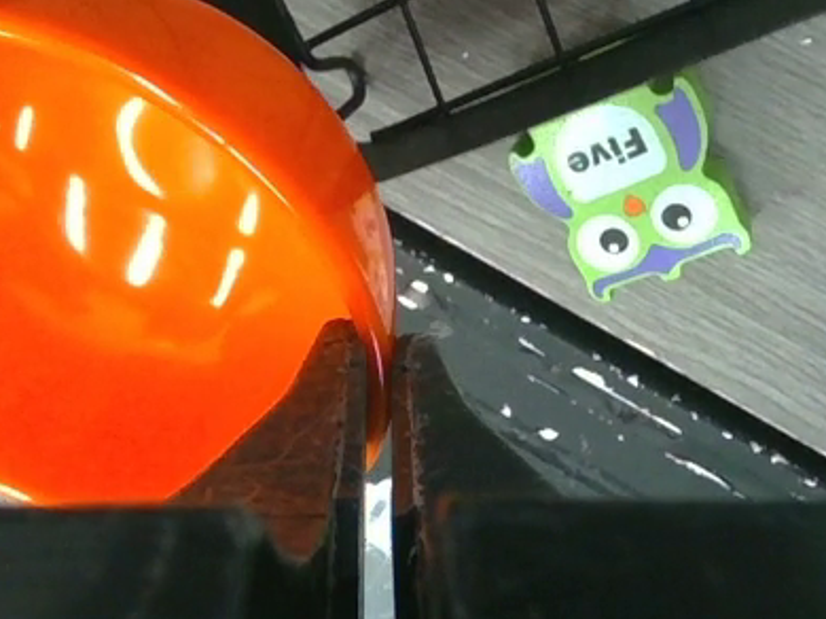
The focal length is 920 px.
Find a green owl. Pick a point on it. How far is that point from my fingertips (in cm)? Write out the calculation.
Where the fingertips would meet: at (383, 348), depth ≈ 14.9 cm
Green owl: at (615, 166), depth ≈ 25.2 cm
Forward = object depth − fingertip depth = 25.2 − 14.9 = 10.3 cm
Right of the fingertips ≈ 6.2 cm
Down from the fingertips ≈ -3.7 cm
Distance = √(forward² + right² + down²) = √(10.3² + 6.2² + (-3.7)²) = 12.6 cm
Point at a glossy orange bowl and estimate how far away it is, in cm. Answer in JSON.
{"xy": [54, 204], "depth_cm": 17.9}
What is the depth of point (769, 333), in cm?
27.9
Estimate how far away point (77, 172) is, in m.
0.177
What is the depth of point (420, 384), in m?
0.112
